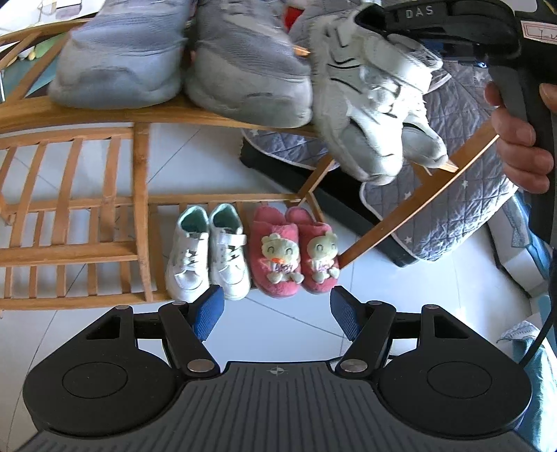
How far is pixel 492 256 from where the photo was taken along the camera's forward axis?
1.128 m

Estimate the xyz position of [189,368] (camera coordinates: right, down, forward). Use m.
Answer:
(-0.023, 0.037, 0.058)

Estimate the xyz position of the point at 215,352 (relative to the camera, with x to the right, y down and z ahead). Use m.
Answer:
(-0.115, 0.231, 0.435)

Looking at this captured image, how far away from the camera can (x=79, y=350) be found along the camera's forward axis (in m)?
0.054

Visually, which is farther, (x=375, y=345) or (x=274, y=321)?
(x=274, y=321)

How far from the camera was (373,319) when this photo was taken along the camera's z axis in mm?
84

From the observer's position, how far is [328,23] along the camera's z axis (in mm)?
141

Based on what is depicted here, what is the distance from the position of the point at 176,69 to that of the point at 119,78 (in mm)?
35

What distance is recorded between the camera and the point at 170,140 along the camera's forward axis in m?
0.665

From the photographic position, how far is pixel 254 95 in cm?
10.3

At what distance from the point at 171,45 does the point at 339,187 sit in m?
0.602

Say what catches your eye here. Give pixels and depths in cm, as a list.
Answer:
- white sneakers (369, 104): 14.6 cm

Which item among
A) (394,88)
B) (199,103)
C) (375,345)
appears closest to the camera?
(375,345)

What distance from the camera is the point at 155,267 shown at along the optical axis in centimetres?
43.4

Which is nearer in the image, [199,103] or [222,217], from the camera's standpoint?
[199,103]

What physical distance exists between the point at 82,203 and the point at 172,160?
0.277 metres

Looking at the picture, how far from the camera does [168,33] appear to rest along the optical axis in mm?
92

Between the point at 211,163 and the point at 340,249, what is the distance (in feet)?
1.384
